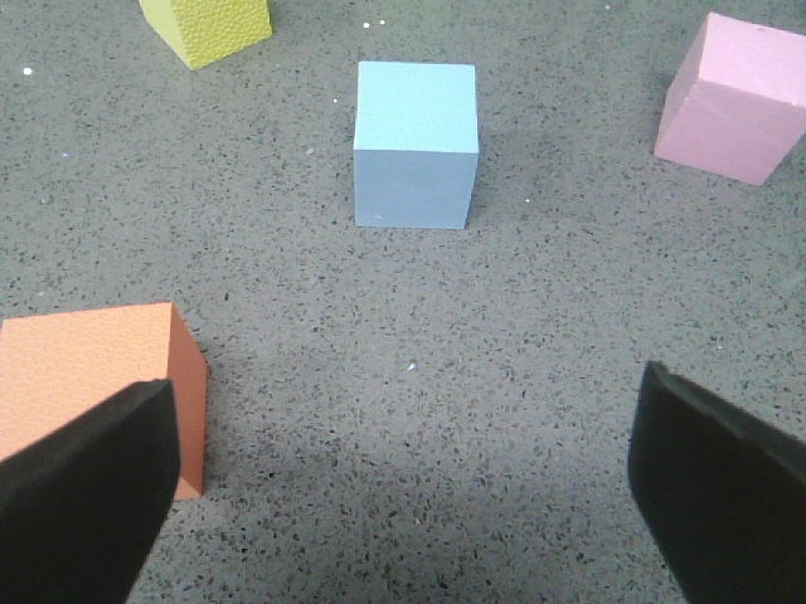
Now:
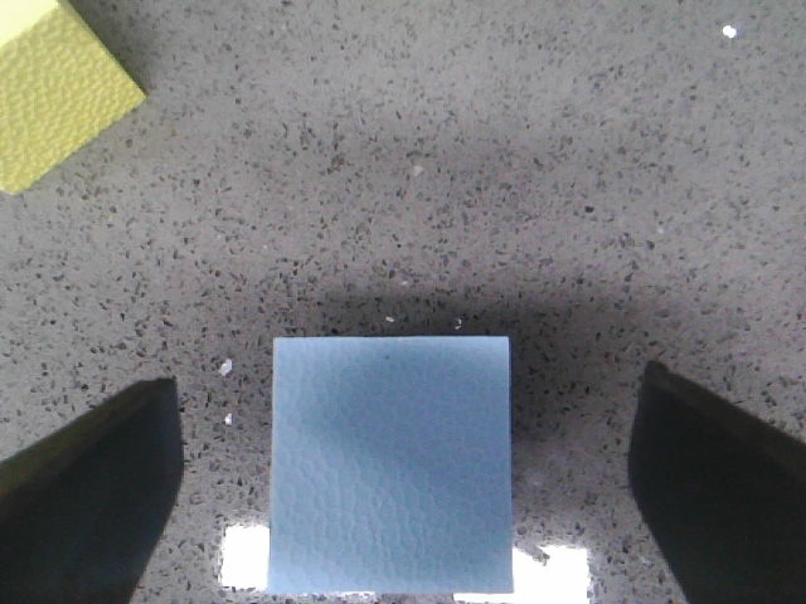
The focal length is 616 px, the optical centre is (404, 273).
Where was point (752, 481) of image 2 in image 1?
on the gripper
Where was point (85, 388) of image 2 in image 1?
[225, 155]
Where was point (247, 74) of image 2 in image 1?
[328, 30]
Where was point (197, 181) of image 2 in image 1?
[297, 71]
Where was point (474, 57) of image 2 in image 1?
[454, 29]
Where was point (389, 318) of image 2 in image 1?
hidden
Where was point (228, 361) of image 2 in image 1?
[311, 147]
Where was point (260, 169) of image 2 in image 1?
[333, 67]
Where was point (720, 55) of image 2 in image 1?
[588, 35]
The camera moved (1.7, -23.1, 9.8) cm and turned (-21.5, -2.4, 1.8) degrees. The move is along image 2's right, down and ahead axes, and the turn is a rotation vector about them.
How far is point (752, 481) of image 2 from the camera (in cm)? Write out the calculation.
Match in image 1: it moves with the camera, so can't triangulate
Depth by eye ≈ 7.3 cm
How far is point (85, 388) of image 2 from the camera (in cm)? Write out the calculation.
Match in image 1: (225, 155)
Lens distortion: small
Without the rotation = (225, 155) rotated by (21.5, 2.4, -1.8) degrees = (219, -107)
Disparity in y = -107 - 388 = -495 px
Pixels from centre = -107 - 273 = -380 px
Depth = (focal length × move down - pixels from centre × move ahead) / disparity = (616 × (-23.1) - (-380) × 9.8) / (-495) = (-14229.6 - (-3724)) / (-495) = -10505.6 / (-495) = 21.2 cm
